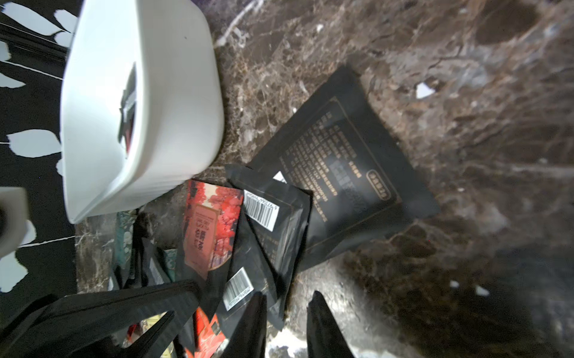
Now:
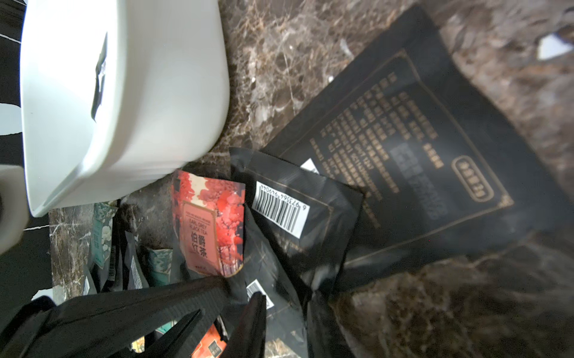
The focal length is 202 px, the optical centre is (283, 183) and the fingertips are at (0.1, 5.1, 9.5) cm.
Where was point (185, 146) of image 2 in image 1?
[191, 163]
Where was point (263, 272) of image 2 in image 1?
[248, 260]
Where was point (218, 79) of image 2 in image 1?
[215, 110]
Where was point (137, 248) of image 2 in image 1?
[154, 250]
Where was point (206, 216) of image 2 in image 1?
[211, 214]
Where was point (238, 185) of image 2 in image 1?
[239, 191]
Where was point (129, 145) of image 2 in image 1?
[149, 165]
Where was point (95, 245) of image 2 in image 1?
[118, 249]
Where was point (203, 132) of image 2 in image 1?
[205, 151]
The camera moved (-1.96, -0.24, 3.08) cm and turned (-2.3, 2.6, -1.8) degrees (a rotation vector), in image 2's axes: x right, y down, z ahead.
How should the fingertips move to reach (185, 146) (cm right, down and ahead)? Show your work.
Match in image 1: (191, 163)
Lens distortion: small
Without the rotation = (191, 163) rotated by (2.3, -2.6, 1.8) degrees = (180, 151)
Disparity in x = 180 - 185 = -5 px, too small to triangulate
Estimated depth ≈ 11.5 cm
Right of the camera = (x - centre x) × depth / focal length = (185 - 283) × 11.5 / 202 = -5.6 cm
Down from the camera = (y - centre y) × depth / focal length = (146 - 183) × 11.5 / 202 = -2.1 cm
From the fingertips = (right, down, depth) - fingertips = (-5.6, -2.1, 11.5) - (0.1, 5.1, 9.5) = (-5.7, -7.2, 2.0) cm
Would the fingertips close on that exact spot? no
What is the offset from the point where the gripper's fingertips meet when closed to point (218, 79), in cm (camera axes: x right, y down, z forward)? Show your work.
Match in image 1: (215, 110)
Lens distortion: small
Without the rotation = (215, 110) rotated by (2.3, -2.6, 1.8) degrees = (206, 97)
Disparity in y = 97 - 79 = 18 px
Pixels from centre = 97 - 183 = -86 px
Depth = (focal length × move down - pixels from centre × move ahead) / disparity = (202 × (-0.24) - (-86) × 3.08) / 18 = (-48.48 - (-264.88)) / 18 = 216.4 / 18 = 12.0 cm
Right of the camera ≈ -3.9 cm
Down from the camera ≈ -5.8 cm
From the fingertips = (right, down, depth) - fingertips = (-3.9, -5.8, 12.0) - (0.1, 5.1, 9.5) = (-4.0, -10.9, 2.5) cm
Would the fingertips close on that exact spot? no
